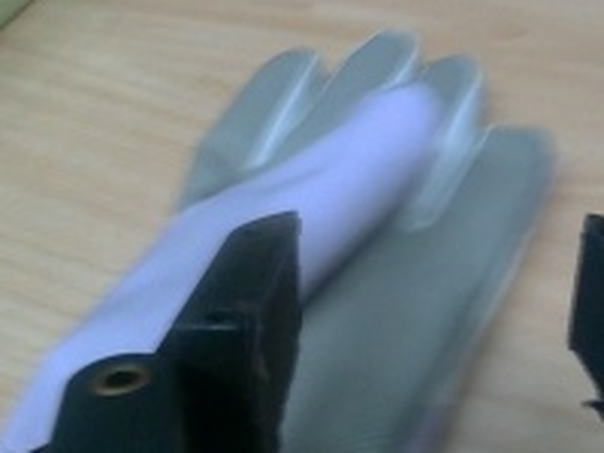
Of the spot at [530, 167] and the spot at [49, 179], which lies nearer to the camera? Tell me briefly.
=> The spot at [530, 167], by the look of it.
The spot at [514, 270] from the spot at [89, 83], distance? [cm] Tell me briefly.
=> Straight line: 20.0 cm.
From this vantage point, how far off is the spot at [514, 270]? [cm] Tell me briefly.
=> 19.8 cm or so.
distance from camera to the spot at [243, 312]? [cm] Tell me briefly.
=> Roughly 7.7 cm.
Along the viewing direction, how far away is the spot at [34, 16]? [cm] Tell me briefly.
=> 33.6 cm from the camera.
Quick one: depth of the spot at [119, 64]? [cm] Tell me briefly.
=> Roughly 30.0 cm.
